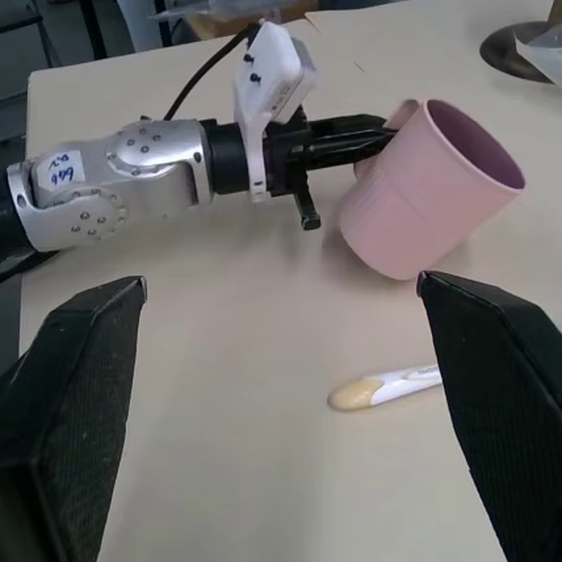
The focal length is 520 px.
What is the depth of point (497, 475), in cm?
7.2
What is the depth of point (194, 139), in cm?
31.3
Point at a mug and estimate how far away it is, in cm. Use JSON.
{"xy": [443, 177], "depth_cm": 28.8}
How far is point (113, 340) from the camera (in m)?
0.082
